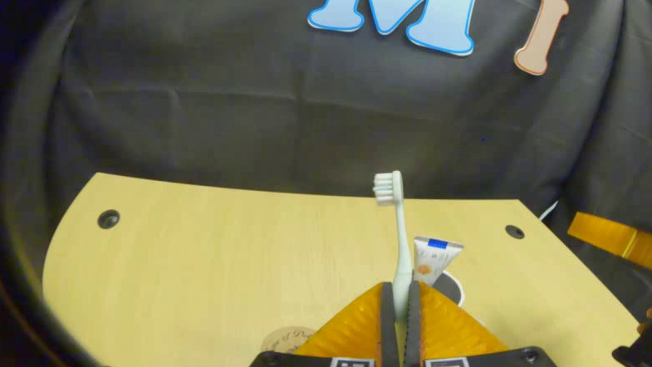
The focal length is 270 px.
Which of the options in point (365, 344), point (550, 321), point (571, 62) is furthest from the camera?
point (571, 62)

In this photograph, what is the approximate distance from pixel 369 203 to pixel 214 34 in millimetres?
591

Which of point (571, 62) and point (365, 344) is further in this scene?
point (571, 62)

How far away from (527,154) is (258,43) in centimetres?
86.4

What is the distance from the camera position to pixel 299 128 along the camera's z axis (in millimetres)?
634

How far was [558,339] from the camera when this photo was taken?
216 mm

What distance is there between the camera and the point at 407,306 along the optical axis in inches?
4.57

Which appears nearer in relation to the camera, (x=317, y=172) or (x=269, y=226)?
(x=269, y=226)

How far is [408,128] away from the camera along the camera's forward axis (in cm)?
63.7

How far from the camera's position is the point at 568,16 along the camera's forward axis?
38.4 cm

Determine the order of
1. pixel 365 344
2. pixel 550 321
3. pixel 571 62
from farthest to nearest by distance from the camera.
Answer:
pixel 571 62 → pixel 550 321 → pixel 365 344

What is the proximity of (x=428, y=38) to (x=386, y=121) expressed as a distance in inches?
10.27

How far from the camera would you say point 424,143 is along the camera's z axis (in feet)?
2.163

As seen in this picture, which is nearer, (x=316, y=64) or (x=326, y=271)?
(x=326, y=271)

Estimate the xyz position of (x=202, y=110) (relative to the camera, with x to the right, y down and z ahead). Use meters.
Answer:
(-0.322, -0.195, 0.594)

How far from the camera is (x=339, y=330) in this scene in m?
0.095

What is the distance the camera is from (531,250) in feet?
1.424

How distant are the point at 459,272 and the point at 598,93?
2.788 ft

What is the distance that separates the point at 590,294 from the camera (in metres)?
0.290

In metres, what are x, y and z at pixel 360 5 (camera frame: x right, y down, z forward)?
(0.046, -0.463, 0.483)

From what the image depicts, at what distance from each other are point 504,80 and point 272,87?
0.612 m

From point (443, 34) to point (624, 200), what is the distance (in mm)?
742

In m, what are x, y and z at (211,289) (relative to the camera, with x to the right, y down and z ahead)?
(-0.187, 0.179, 0.353)
